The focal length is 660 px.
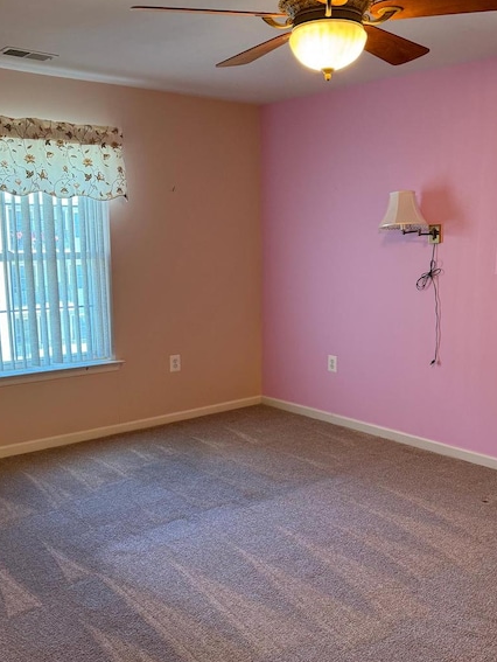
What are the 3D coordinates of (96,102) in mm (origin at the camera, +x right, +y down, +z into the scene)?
(-965, -1455, 4278)

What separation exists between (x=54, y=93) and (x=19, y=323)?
1420 mm

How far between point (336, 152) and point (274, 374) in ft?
5.87

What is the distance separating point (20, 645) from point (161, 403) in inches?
104

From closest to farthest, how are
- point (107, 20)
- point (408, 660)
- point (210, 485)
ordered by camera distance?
point (408, 660), point (107, 20), point (210, 485)

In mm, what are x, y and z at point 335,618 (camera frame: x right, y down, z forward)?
(316, 1042, 2349)

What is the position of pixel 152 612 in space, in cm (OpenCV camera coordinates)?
(-35, 104, 242)

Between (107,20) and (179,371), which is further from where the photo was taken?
(179,371)

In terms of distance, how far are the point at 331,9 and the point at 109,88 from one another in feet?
8.54

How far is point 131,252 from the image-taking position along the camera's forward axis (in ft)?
14.8

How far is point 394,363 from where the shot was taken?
430 cm

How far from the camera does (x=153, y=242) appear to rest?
4615mm

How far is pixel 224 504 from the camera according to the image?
11.1 ft

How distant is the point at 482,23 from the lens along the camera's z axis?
2968 mm

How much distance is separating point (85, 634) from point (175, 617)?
1.03 feet

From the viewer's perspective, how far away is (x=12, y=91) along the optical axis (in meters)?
3.96

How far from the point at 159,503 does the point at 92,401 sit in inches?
50.8

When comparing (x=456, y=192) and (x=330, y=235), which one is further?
(x=330, y=235)

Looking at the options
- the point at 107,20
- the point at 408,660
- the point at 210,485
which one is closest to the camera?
the point at 408,660

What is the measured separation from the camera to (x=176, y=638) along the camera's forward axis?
226 centimetres

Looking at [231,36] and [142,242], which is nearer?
[231,36]

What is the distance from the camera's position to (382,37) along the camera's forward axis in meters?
2.29

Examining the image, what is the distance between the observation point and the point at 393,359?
431 centimetres
